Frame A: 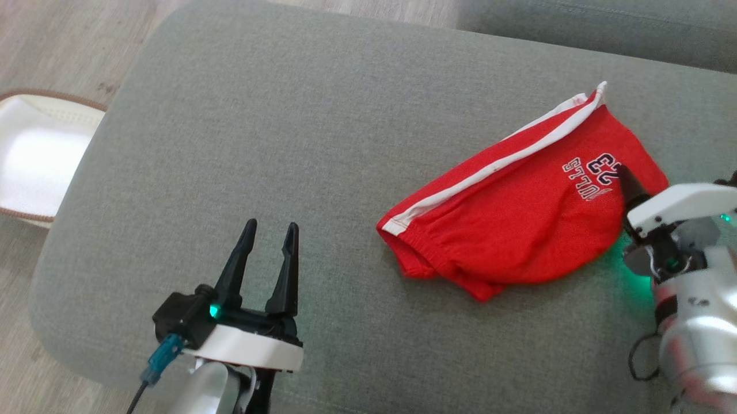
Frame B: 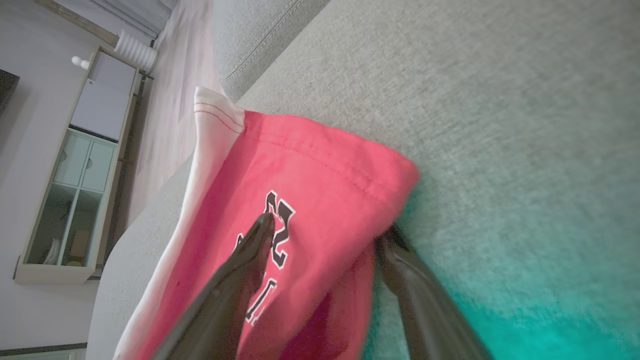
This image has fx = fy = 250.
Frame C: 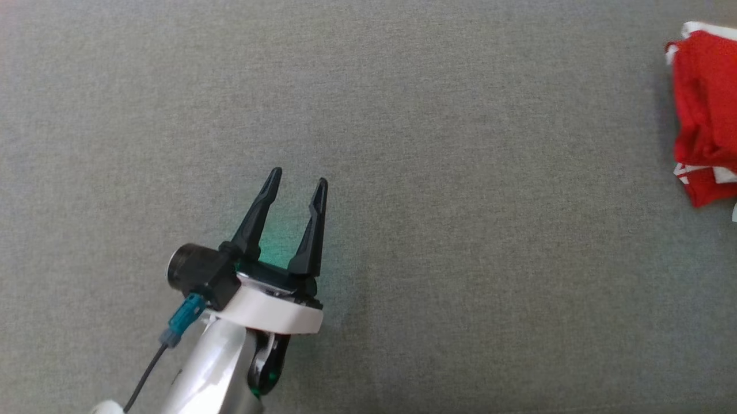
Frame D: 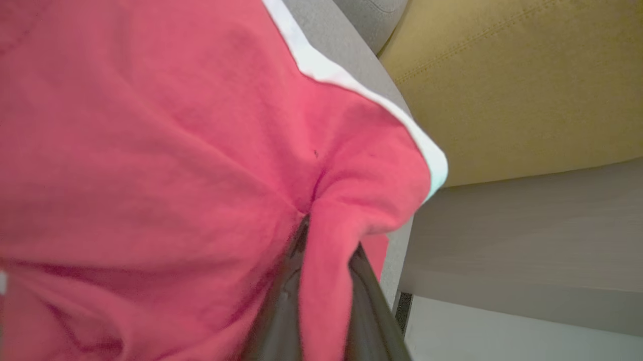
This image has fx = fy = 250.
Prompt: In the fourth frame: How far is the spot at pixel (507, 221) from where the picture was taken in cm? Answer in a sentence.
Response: The camera sees the spot at pixel (507, 221) at a depth of 43.6 centimetres.

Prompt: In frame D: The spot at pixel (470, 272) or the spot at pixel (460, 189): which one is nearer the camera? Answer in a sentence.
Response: In the comparison between the spot at pixel (470, 272) and the spot at pixel (460, 189), the closer to the camera is the spot at pixel (470, 272).

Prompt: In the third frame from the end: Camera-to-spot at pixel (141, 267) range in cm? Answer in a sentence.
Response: The depth at the spot at pixel (141, 267) is 25.1 centimetres.

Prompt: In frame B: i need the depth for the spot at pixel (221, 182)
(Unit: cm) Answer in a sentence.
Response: Looking through the camera, the spot at pixel (221, 182) is about 16.5 centimetres away.

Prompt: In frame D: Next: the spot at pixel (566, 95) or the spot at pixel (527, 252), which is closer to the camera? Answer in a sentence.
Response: Out of the spot at pixel (566, 95) and the spot at pixel (527, 252), closest to the camera is the spot at pixel (566, 95).

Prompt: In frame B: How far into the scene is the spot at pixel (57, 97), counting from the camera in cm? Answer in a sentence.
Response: The spot at pixel (57, 97) has a depth from the camera of 195.2 centimetres.

